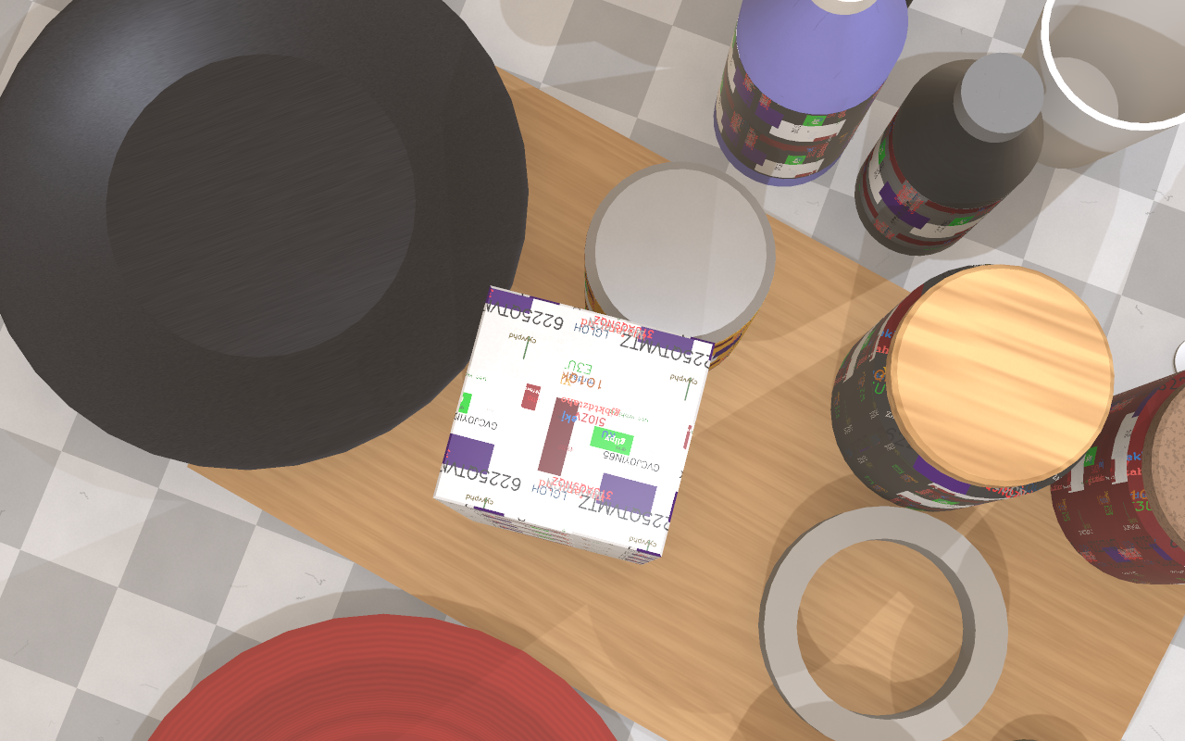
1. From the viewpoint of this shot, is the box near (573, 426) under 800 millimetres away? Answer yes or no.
Yes
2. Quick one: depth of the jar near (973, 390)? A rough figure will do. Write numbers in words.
Six hundred fifteen millimetres
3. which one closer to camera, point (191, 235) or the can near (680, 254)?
The can near (680, 254)
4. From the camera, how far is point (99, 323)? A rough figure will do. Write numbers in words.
Seven hundred forty-four millimetres
